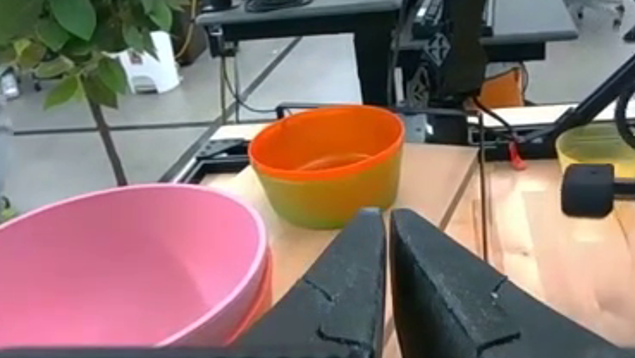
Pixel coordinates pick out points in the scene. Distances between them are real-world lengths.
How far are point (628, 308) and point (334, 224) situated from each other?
287mm

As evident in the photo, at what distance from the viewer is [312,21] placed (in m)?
1.152

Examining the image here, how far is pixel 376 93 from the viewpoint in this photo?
1.205 meters

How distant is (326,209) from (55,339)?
0.593 feet

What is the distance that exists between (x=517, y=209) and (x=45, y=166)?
3161mm

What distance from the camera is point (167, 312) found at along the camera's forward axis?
1.036 feet

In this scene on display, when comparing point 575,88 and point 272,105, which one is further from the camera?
point 272,105

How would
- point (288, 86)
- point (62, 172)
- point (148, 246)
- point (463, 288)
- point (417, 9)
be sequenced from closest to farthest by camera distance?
1. point (463, 288)
2. point (148, 246)
3. point (417, 9)
4. point (62, 172)
5. point (288, 86)

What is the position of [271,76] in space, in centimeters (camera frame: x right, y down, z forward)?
(-31.7, -71.0, 382.0)

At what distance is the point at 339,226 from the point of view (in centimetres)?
40.1

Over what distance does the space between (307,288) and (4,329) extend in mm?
252

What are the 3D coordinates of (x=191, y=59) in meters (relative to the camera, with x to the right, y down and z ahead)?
(-0.991, -0.951, 4.388)

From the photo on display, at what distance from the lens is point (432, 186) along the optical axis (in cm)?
43.5

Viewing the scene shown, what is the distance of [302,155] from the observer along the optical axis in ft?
1.536

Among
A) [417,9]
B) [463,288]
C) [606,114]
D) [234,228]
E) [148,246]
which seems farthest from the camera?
[417,9]

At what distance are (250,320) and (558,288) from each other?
39.2 centimetres

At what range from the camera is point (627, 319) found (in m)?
0.478

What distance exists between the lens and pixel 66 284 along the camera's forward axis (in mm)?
302

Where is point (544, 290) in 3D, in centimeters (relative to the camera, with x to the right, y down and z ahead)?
(21.4, 10.4, 52.6)

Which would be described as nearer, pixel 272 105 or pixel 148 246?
pixel 148 246

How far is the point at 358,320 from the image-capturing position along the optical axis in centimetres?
6.5

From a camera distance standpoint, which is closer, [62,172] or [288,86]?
[62,172]

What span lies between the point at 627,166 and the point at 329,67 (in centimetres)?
324.1
